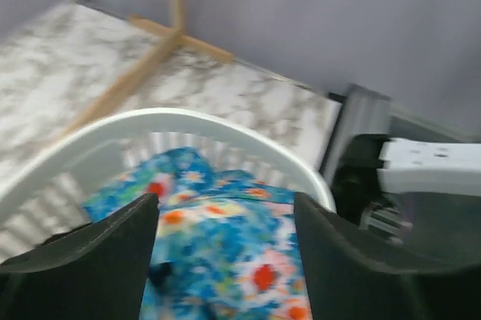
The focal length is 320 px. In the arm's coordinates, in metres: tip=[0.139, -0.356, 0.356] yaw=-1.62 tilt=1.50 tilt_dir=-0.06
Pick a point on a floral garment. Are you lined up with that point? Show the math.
Floral garment: pixel (225, 240)
Going straight down, the gripper lands at: (210, 280)
Offset right in the picture: about 0.011 m
Offset up in the picture: about 0.027 m
Picture right, in the arm's axes = (cos(yaw), sin(yaw)) = (cos(-1.62), sin(-1.62)) = (-0.049, -0.999)
Picture up, in the arm's axes = (-sin(yaw), cos(yaw)) = (0.999, -0.049)
Move = offset right * picture right + offset up * picture up = 0.011 * (-0.049, -0.999) + 0.027 * (0.999, -0.049) = (0.026, -0.012) m
Target = tip + move = (0.139, -0.356) + (0.026, -0.012) = (0.165, -0.368) m
Length of the move = sqrt(0.026^2 + (-0.012)^2) = 0.029 m
Lined up (within 0.02 m)? 0.029 >= 0.02, so no
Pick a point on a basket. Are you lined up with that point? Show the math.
Basket: pixel (36, 207)
Going straight down, the gripper lands at: (210, 280)
Offset right in the picture: about -0.208 m
Offset up in the picture: about 0.098 m
Picture right, in the arm's axes = (cos(yaw), sin(yaw)) = (cos(-1.62), sin(-1.62)) = (-0.049, -0.999)
Picture up, in the arm's axes = (-sin(yaw), cos(yaw)) = (0.999, -0.049)
Move = offset right * picture right + offset up * picture up = -0.208 * (-0.049, -0.999) + 0.098 * (0.999, -0.049) = (0.108, 0.203) m
Target = tip + move = (0.139, -0.356) + (0.108, 0.203) = (0.247, -0.153) m
Length of the move = sqrt(0.108^2 + 0.203^2) = 0.230 m
Lined up (within 0.02 m)? 0.230 >= 0.02, so no
